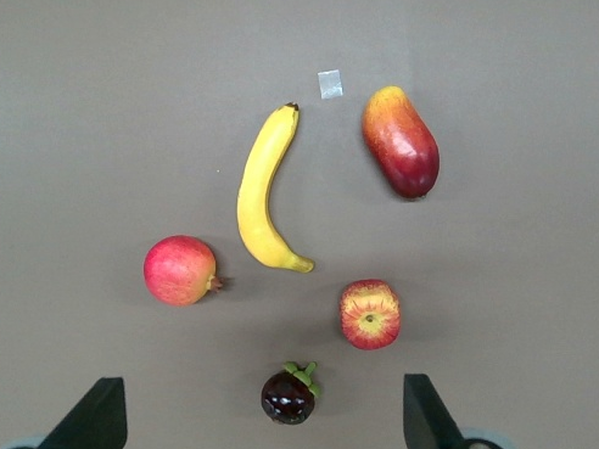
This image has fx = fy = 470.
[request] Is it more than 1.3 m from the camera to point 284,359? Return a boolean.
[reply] false
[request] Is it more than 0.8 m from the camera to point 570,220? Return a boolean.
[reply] false
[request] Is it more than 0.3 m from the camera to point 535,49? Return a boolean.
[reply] true
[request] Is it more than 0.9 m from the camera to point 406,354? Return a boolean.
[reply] false
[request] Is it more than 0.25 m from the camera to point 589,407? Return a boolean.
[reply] true
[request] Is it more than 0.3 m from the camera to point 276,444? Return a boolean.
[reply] true
